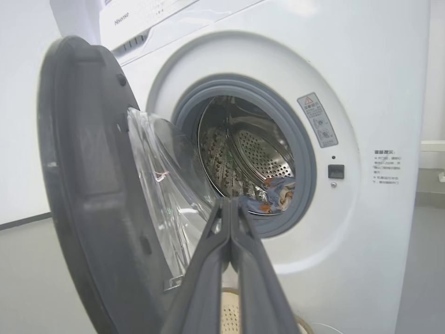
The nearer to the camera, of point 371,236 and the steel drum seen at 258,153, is point 371,236.
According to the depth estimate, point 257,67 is 33.2 centimeters from the camera.
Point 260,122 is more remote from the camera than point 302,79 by 37.2 centimeters.
